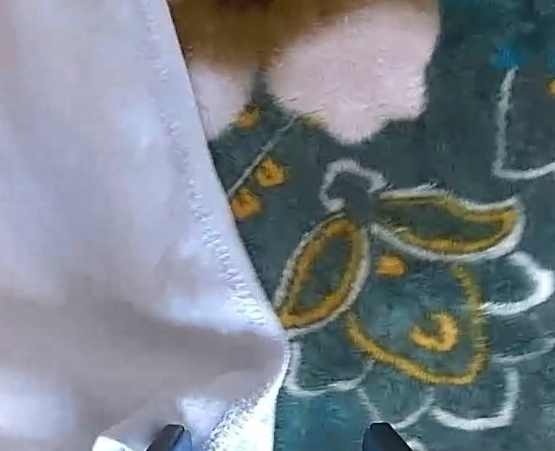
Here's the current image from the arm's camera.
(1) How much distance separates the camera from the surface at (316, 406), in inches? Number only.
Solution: 6.8
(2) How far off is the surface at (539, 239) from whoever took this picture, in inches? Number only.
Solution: 6.4
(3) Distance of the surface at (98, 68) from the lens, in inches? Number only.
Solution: 7.6
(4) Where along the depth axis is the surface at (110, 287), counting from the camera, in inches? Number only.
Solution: 6.8
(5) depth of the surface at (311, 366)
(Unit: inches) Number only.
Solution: 6.9
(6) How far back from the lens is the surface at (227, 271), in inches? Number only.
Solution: 6.9
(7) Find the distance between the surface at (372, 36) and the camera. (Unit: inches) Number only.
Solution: 6.9
